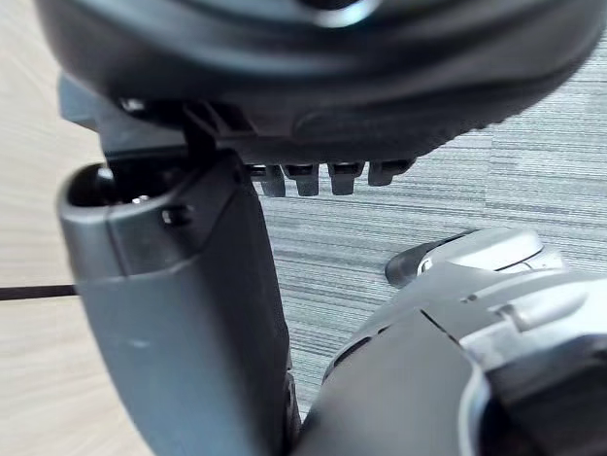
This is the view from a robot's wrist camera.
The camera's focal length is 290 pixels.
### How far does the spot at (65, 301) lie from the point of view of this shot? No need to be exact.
From where the picture was taken, the spot at (65, 301) is about 41 cm away.

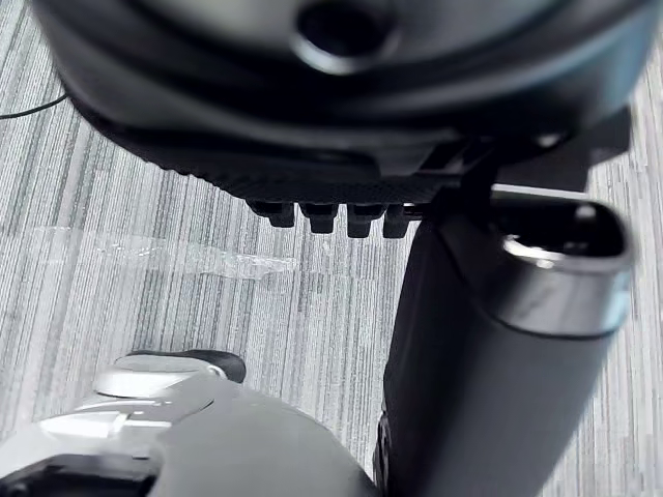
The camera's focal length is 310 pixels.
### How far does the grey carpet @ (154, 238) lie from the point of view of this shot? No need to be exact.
From where the picture was taken, the grey carpet @ (154, 238) is about 52 cm away.

